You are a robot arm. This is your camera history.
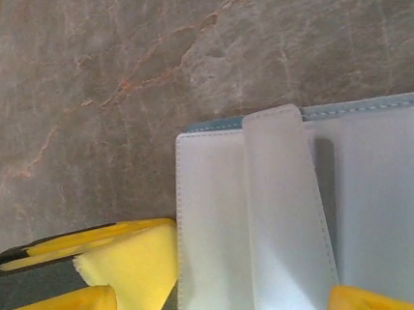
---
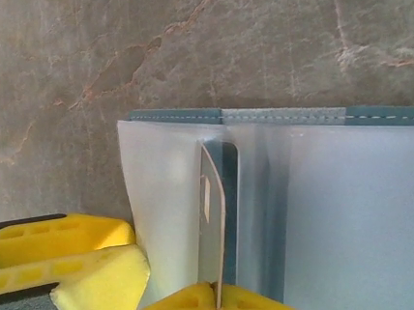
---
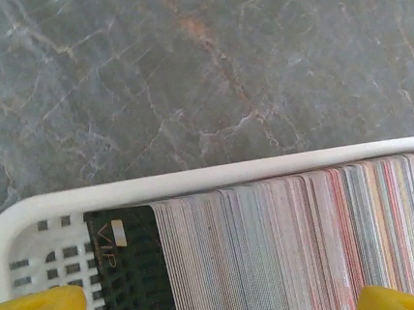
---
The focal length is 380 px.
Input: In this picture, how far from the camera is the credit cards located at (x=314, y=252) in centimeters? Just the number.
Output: 17.1
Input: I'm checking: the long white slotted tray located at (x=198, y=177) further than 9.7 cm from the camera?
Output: yes
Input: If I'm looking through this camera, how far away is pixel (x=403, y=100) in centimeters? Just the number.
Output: 31.8
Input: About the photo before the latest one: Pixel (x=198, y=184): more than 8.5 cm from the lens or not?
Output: yes
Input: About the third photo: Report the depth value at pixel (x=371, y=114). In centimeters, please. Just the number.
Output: 29.4
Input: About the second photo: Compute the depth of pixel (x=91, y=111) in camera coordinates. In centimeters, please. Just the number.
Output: 20.6
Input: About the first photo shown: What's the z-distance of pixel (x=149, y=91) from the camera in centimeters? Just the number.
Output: 18.5
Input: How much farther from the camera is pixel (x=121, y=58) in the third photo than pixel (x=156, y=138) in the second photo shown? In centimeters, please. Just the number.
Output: 4.8
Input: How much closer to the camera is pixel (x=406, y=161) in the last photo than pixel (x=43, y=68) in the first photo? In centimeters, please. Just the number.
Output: 6.3
